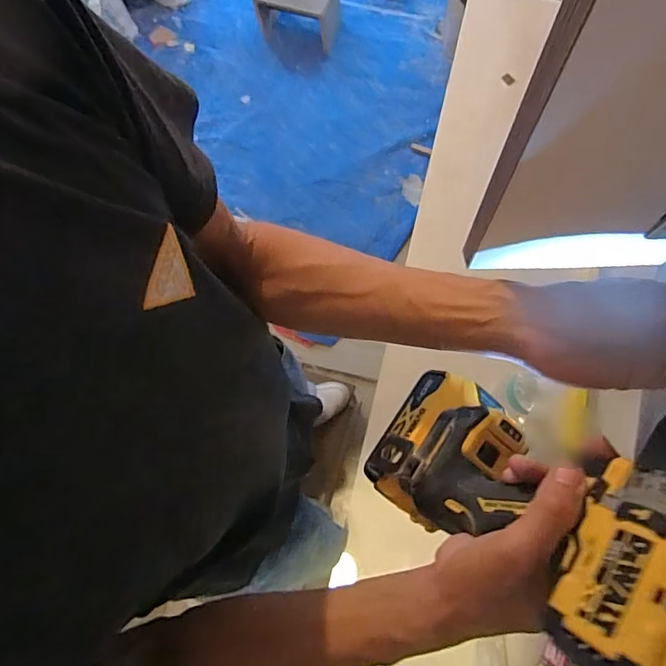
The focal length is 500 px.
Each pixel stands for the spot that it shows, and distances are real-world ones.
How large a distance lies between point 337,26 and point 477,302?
2376mm

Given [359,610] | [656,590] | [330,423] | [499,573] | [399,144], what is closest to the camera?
[656,590]

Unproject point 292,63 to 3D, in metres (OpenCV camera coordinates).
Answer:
(-0.174, -1.223, 2.275)

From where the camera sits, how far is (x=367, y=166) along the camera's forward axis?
2.109m

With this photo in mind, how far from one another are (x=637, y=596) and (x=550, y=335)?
14.9 centimetres

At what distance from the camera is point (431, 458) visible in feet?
1.151

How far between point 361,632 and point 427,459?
0.381ft

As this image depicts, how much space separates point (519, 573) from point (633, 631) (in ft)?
0.208

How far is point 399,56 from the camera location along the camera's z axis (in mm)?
2201

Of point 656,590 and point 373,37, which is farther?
point 373,37

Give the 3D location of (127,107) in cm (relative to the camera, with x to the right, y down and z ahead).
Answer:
(-9.2, -10.3, 23.5)

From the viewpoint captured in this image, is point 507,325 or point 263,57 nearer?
point 507,325

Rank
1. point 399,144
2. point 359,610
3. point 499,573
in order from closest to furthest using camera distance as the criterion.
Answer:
1. point 499,573
2. point 359,610
3. point 399,144

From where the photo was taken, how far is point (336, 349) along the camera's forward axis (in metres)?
1.956

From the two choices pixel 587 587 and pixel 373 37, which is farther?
pixel 373 37

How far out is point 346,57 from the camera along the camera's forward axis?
2252 millimetres

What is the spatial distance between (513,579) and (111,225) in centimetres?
25.3

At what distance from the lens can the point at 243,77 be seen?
2.281 metres

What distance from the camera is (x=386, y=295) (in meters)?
0.353

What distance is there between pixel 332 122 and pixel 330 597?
7.037 ft

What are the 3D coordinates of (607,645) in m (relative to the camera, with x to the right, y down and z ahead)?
(0.112, 0.127, 0.192)

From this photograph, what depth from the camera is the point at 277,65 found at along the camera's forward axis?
2.271 m

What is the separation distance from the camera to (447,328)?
1.095ft
